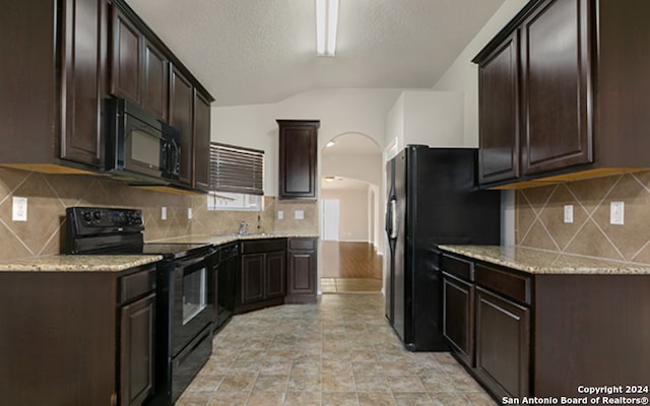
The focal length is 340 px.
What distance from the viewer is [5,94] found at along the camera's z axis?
1604 mm

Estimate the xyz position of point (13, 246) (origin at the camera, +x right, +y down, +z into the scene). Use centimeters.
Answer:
(-159, 22, 174)

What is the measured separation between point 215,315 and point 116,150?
1.73 m

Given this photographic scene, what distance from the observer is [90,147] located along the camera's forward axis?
1817 mm

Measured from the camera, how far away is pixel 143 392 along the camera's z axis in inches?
72.9

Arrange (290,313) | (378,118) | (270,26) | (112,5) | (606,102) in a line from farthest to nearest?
(378,118) > (290,313) > (270,26) > (112,5) > (606,102)

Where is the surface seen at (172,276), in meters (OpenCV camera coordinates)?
(-0.92, 0.44, 2.06)

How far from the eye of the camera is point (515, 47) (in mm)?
2170

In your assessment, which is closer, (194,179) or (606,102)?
(606,102)

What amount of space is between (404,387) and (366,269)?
4.56 meters

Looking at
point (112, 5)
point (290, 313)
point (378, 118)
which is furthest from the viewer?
point (378, 118)

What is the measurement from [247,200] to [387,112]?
2351mm

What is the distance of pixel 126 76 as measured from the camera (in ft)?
6.88

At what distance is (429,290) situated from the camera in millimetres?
2879

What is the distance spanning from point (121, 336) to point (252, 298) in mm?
2381

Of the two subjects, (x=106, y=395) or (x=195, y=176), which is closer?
(x=106, y=395)

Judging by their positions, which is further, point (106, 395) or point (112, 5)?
point (112, 5)

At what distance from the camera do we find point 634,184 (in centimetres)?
176

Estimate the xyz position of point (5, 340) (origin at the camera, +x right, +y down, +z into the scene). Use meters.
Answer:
(-1.49, 0.64, 1.59)

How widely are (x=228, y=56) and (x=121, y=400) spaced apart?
3.01m

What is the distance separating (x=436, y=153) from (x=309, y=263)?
225cm

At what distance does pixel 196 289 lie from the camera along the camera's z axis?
100 inches

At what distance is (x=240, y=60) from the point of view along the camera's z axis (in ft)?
11.6
